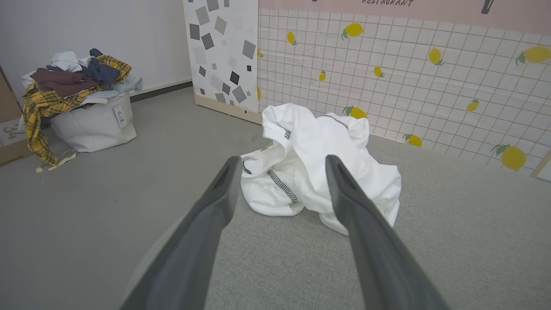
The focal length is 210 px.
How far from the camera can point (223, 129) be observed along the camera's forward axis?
1.314 meters

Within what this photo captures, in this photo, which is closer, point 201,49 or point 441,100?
point 441,100

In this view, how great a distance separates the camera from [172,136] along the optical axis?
1232 mm

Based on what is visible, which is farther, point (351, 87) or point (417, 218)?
point (351, 87)

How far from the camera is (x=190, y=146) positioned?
1.145 metres

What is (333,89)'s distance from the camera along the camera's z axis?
3.260 feet

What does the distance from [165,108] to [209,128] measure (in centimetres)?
52.1

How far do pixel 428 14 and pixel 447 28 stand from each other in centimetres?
8.1

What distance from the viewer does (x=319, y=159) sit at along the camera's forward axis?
0.893ft

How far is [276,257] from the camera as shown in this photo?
238mm

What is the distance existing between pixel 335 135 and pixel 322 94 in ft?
2.543

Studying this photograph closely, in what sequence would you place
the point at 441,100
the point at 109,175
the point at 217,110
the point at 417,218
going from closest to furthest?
the point at 417,218, the point at 441,100, the point at 109,175, the point at 217,110

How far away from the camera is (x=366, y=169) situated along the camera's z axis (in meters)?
0.260

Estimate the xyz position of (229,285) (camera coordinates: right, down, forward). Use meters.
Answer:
(-0.048, 0.144, 0.214)

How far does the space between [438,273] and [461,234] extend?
76mm

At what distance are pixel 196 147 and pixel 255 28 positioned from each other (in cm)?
68.8

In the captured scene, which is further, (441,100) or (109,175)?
(109,175)

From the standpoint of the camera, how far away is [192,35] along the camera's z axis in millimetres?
1268

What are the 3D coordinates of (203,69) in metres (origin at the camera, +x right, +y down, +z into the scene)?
(-0.466, -0.505, 1.357)

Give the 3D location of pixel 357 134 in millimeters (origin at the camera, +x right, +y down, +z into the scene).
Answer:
(138, -20, 355)

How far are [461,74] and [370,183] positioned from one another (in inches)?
31.31

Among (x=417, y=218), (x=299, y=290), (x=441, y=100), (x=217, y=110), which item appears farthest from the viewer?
(x=217, y=110)

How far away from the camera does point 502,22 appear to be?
62.4cm
